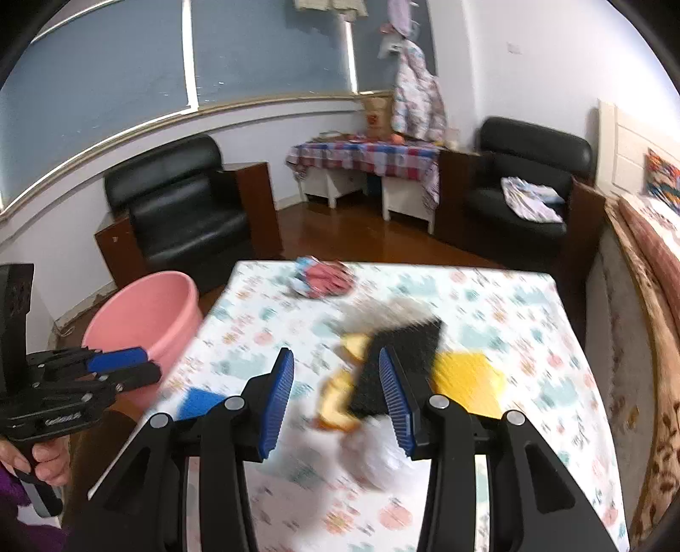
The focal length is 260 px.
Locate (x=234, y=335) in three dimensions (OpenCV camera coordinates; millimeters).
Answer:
(-130, 59, 307)

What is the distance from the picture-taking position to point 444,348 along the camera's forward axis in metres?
0.266

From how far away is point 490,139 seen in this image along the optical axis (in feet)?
4.201

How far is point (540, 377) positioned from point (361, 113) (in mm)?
2227

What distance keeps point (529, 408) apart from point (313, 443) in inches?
8.22

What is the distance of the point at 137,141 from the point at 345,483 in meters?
1.895

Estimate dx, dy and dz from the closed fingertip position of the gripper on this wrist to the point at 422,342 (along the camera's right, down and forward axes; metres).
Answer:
(0.070, 0.009, 0.080)

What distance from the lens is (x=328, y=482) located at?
166mm

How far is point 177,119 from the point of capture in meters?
1.188

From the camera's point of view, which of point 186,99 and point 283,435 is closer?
point 283,435

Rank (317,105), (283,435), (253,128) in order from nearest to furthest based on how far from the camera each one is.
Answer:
(283,435)
(253,128)
(317,105)

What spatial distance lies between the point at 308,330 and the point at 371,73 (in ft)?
8.425

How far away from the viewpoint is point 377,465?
140mm

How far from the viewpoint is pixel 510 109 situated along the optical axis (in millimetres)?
1172

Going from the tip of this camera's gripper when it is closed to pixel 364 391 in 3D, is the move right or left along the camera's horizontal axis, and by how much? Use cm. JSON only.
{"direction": "right", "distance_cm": 2.0}

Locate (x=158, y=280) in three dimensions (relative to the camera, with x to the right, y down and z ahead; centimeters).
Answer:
(-31.6, -1.5, 38.0)

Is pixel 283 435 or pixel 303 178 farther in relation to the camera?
pixel 303 178

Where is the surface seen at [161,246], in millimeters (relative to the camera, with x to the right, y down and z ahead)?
(-800, -193, 974)

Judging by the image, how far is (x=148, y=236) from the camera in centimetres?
107.0

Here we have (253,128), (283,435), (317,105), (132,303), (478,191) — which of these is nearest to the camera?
(283,435)

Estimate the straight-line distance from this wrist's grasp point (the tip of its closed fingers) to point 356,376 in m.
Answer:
0.107

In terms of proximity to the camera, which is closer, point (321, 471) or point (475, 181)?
point (321, 471)

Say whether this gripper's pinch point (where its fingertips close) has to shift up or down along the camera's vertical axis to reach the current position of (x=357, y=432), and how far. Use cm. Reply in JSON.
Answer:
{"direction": "down", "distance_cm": 8.7}

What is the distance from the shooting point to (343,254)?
142.3 centimetres

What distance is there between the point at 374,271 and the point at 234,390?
0.806 ft

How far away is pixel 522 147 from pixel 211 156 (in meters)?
1.935

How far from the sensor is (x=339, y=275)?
0.337m
